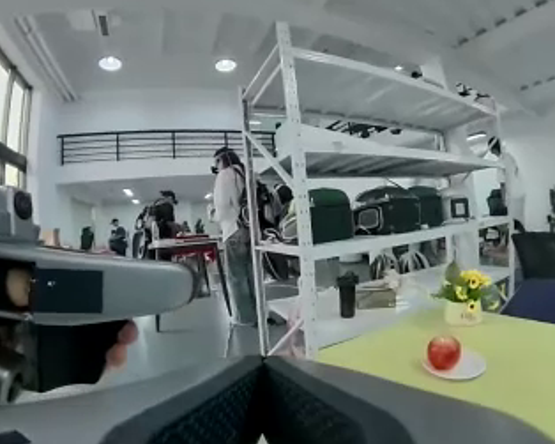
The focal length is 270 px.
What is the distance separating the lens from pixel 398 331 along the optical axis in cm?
79.6

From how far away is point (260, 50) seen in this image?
5.363 m

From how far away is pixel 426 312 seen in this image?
2.961 feet

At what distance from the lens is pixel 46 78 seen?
14.441ft

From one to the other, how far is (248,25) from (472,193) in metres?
4.789

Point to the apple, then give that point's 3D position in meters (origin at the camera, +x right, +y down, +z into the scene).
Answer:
[444,354], at (0.384, 0.299, 0.519)

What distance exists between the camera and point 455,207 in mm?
1672

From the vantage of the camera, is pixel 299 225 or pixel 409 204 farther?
pixel 409 204

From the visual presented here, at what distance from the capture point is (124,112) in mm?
6031

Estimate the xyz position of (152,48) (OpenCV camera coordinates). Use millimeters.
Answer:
(-2579, -3683, 4715)

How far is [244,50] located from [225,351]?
19.268ft

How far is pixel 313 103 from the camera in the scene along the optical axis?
5.266 feet

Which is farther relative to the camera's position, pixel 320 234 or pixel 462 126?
pixel 462 126

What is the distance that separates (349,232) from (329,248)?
0.842ft

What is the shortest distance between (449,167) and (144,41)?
18.906 feet

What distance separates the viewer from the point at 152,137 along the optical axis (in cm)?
634.4

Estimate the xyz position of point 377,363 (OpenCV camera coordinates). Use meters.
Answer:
(0.266, 0.370, 0.633)

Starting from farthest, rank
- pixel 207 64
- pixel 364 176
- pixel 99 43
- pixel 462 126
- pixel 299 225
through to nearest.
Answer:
pixel 207 64
pixel 99 43
pixel 462 126
pixel 364 176
pixel 299 225
